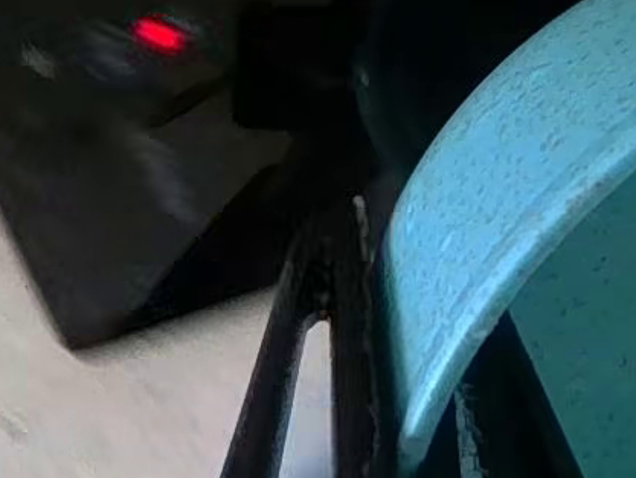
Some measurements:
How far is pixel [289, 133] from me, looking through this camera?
Looks like 26 centimeters.

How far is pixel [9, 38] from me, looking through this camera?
Looks like 25 centimeters.

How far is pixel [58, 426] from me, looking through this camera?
Looks like 28 centimeters.

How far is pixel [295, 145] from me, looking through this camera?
Looks like 26 centimeters.

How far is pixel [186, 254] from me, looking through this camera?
Looks like 26 centimeters.

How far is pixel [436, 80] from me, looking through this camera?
Looks like 25 centimeters.

